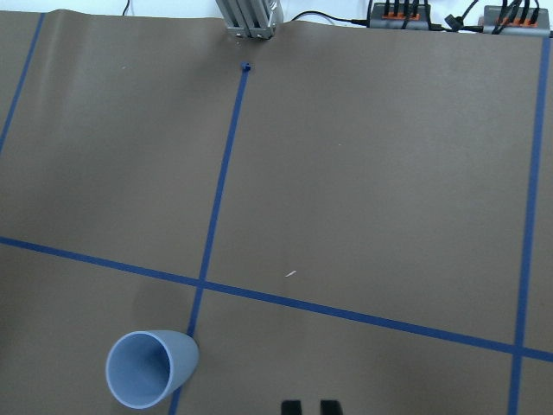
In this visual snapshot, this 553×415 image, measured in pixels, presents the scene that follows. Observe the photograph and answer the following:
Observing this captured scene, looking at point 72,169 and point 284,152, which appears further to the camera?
point 72,169

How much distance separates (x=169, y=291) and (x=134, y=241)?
3.65 inches

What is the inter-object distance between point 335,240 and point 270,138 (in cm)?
17.2

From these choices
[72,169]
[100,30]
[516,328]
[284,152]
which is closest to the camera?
[516,328]

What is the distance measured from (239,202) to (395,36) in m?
0.321

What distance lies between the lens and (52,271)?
59.3 centimetres

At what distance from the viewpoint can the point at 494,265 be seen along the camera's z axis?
47.8cm

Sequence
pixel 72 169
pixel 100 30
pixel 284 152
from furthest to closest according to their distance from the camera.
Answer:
pixel 100 30 → pixel 72 169 → pixel 284 152

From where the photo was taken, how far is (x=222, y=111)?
593 mm

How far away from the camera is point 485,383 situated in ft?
1.489

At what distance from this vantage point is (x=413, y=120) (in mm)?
534

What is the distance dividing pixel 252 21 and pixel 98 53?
0.277 meters

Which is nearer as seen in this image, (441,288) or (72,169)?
(441,288)

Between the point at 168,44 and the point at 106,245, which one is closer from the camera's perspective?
the point at 106,245

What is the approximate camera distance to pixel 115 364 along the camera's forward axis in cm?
44.5

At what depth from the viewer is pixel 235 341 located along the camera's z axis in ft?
1.702

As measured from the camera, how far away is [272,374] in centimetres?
50.1

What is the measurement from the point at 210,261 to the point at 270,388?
180 mm

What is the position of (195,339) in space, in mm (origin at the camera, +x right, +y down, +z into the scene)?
(-108, 176, 529)

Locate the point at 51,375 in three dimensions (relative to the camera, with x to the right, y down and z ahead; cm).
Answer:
(-31.7, 23.8, 55.8)

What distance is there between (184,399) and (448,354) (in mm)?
333

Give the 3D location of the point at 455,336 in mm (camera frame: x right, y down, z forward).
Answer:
(210, 154, 470)

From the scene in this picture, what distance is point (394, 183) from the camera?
1.711 feet
